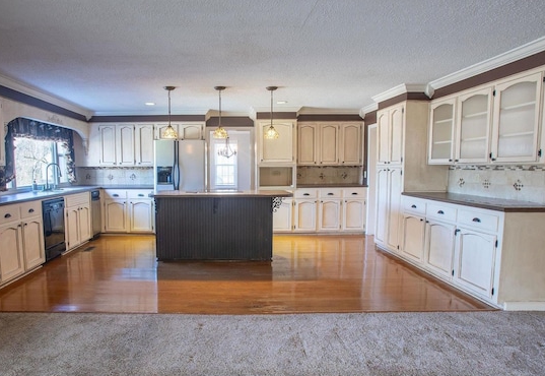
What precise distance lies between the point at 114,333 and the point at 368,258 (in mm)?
3275

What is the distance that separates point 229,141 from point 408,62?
12.0ft

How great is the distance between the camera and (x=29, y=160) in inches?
183

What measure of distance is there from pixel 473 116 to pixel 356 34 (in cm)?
195

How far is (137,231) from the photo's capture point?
220 inches

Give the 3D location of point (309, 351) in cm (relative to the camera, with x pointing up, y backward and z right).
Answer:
(-113, -212, 25)

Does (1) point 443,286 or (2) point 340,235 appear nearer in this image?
(1) point 443,286

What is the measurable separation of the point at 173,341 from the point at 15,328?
130 centimetres

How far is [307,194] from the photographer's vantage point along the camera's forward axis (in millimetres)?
5773

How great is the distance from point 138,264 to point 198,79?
8.19ft

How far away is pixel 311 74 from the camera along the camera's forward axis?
364 centimetres

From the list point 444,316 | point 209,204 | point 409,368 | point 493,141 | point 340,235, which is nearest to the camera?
point 409,368

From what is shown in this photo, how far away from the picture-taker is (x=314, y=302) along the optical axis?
289 centimetres

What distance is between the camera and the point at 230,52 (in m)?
2.89

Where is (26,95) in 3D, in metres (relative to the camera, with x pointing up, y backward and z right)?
(1.27, -4.07, -3.38)

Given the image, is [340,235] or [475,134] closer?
[475,134]

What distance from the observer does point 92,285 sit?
3231mm

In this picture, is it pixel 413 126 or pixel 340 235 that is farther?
pixel 340 235

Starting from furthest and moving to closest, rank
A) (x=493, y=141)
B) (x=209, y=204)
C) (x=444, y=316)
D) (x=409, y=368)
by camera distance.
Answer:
(x=209, y=204) > (x=493, y=141) > (x=444, y=316) > (x=409, y=368)

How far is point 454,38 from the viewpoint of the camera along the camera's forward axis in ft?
8.60

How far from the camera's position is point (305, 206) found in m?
5.79

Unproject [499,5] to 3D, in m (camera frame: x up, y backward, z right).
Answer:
(1.21, -2.09, 1.50)

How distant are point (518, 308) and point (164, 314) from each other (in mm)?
3127
